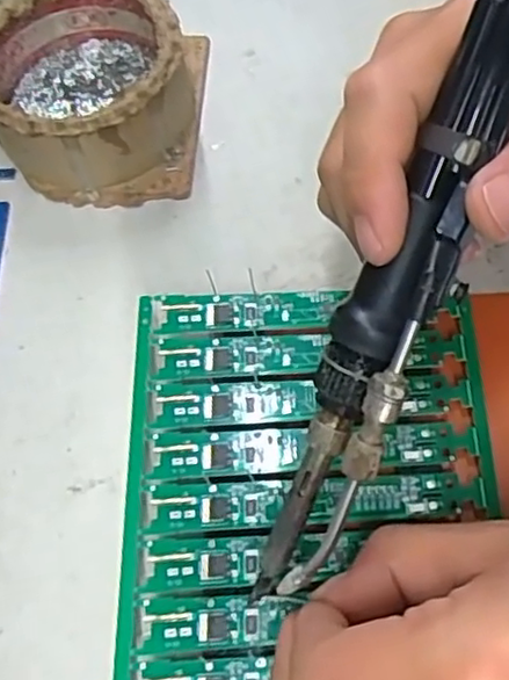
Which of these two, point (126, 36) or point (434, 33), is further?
point (126, 36)

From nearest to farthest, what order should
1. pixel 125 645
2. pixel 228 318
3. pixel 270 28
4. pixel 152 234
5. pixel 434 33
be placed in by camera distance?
pixel 434 33 < pixel 125 645 < pixel 228 318 < pixel 152 234 < pixel 270 28

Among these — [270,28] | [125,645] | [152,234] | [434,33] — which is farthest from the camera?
[270,28]

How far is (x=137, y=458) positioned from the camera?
9.98 inches

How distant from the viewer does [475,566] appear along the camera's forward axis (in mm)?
195

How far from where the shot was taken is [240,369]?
26.1 centimetres

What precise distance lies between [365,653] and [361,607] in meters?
0.041

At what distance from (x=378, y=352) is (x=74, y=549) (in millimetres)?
129

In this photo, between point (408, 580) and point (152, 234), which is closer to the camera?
point (408, 580)

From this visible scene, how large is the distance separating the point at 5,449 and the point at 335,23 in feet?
0.755

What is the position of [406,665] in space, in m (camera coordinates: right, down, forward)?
(0.033, 0.069, 0.161)

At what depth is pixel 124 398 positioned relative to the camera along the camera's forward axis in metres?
0.277

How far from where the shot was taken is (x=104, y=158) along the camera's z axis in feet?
0.942

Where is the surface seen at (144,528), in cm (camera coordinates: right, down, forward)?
(-3.4, 5.9, 24.5)

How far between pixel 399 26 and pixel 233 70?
128 millimetres

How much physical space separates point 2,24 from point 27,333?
0.126 metres

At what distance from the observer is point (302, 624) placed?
0.204 metres

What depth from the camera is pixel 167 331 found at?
267 mm

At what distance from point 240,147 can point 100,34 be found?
87 millimetres

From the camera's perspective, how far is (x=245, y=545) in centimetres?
24.1

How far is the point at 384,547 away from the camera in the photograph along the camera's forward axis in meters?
0.212

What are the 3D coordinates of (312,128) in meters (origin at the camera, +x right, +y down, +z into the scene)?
(0.025, -0.093, 0.309)

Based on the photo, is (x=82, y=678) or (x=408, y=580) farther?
(x=82, y=678)
